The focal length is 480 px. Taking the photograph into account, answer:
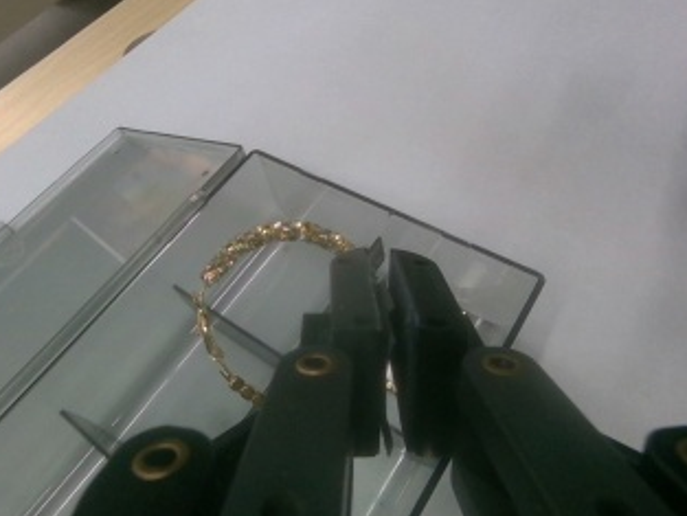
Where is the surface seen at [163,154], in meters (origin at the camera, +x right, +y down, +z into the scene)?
(-0.101, -0.058, 0.262)

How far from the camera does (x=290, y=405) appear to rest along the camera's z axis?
62 millimetres

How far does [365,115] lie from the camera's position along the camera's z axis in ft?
0.855

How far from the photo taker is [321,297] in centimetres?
20.3

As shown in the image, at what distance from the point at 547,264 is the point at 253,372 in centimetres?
12.8

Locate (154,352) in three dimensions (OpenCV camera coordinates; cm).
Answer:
(-7.9, 3.9, 19.6)

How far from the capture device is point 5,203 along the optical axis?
258 millimetres

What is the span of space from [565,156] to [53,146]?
0.285 m

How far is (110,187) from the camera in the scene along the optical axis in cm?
25.4

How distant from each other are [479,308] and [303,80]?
175 mm

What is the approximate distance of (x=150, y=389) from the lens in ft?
0.615

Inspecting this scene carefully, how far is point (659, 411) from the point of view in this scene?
16.4 cm

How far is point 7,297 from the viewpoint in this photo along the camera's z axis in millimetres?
222

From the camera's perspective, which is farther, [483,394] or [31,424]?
[31,424]

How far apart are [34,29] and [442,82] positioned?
1742 millimetres

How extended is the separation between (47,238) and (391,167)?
0.180m

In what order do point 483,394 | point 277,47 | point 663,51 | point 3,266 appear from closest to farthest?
point 483,394 < point 3,266 < point 663,51 < point 277,47

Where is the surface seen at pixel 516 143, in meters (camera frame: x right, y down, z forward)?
(0.086, -0.056, 0.237)

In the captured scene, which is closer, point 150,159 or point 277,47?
point 150,159

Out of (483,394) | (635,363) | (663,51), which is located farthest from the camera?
(663,51)

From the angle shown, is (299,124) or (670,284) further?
(299,124)

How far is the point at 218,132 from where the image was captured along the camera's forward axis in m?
0.267

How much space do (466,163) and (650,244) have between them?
0.086 m
